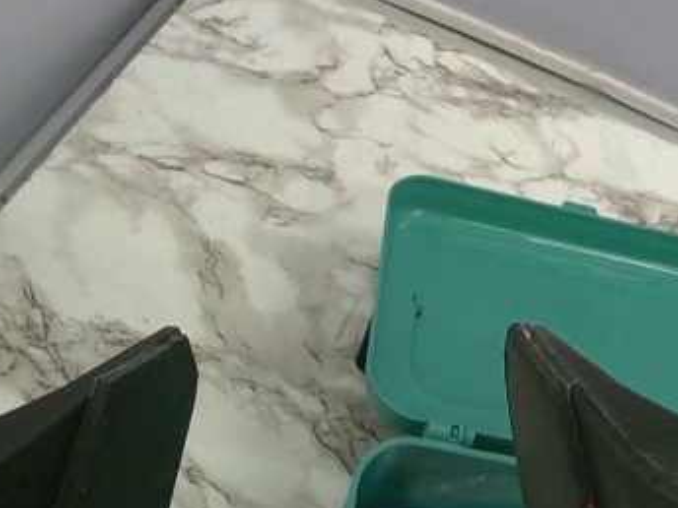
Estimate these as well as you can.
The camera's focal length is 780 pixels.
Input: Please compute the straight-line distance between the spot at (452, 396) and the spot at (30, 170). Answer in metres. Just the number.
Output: 0.304
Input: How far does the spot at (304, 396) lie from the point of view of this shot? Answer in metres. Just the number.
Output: 0.431
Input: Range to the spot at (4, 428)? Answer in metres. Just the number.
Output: 0.096
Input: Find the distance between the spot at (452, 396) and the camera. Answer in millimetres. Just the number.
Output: 341
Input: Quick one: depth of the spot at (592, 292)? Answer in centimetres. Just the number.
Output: 40.4
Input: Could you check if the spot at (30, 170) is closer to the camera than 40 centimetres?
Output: nope
